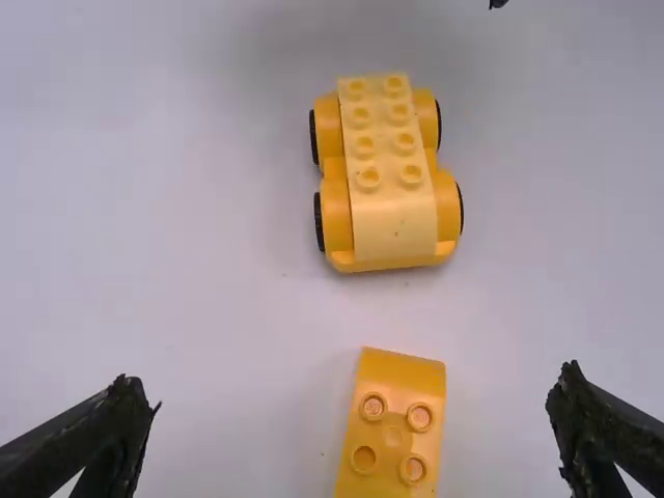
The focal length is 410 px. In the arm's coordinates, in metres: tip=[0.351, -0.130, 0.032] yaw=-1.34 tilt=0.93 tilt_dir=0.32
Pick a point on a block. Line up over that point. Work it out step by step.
Block: pixel (392, 432)
Where the gripper would land: (359, 417)
Error right in the image ≈ 0.010 m
Error up in the image ≈ -0.003 m
Image right, in the arm's axes = (cos(yaw), sin(yaw)) = (cos(-1.34), sin(-1.34)) = (0.229, -0.973)
Image up, in the arm's axes = (-sin(yaw), cos(yaw)) = (0.973, 0.229)
Move = error right · image right + error up · image up = 0.010 · (0.229, -0.973) + (-0.003) · (0.973, 0.229) = (-0.001, -0.010) m
Target = tip + move = (0.351, -0.130) + (-0.001, -0.010) = (0.350, -0.140) m
Length of the move = √((-0.001)² + (-0.010)²) = 0.010 m
Lined up already (within 0.02 m)? 0.010 < 0.02, so yes
